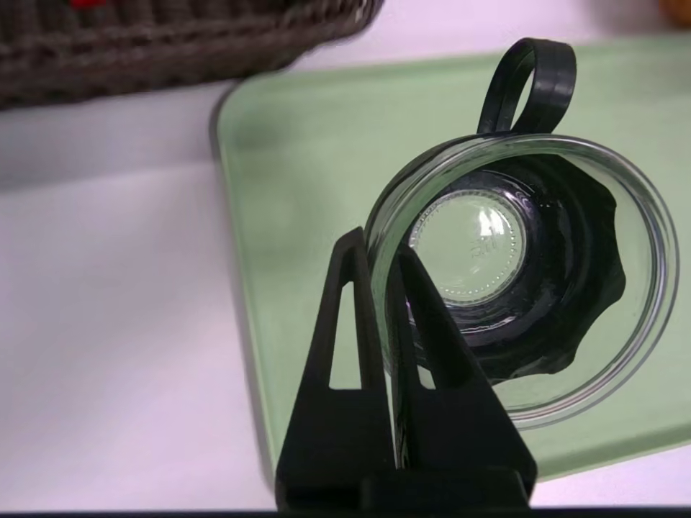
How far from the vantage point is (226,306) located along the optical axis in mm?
271

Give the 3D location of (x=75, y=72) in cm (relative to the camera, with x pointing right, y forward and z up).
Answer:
(-10.8, 18.3, 7.5)

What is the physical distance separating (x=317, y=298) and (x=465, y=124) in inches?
5.86

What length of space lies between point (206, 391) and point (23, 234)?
0.138m

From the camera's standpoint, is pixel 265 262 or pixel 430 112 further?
pixel 430 112

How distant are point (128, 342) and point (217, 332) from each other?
0.050 m

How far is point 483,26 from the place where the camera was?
12.60 inches

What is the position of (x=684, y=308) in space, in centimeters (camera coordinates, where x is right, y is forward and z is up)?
(22.6, 31.1, -3.3)

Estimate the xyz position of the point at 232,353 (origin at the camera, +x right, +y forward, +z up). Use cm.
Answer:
(-6.6, 26.8, -5.5)

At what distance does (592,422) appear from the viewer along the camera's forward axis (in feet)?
0.957

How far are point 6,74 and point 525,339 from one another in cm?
20.9

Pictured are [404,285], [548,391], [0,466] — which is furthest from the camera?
[0,466]

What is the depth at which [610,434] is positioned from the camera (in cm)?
29.2

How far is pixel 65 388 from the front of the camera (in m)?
0.252

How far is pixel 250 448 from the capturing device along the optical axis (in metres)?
0.262

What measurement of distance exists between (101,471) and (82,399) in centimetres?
4.1

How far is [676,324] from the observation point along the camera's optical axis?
12.15 inches

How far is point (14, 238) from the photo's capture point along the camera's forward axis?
25.8 cm

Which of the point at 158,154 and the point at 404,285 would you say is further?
the point at 158,154

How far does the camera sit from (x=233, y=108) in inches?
11.02

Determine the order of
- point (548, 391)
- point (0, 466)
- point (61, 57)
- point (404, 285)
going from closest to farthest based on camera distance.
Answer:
point (404, 285) < point (548, 391) < point (61, 57) < point (0, 466)

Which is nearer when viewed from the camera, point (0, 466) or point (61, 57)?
point (61, 57)

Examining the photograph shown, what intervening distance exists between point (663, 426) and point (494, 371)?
24.6 centimetres
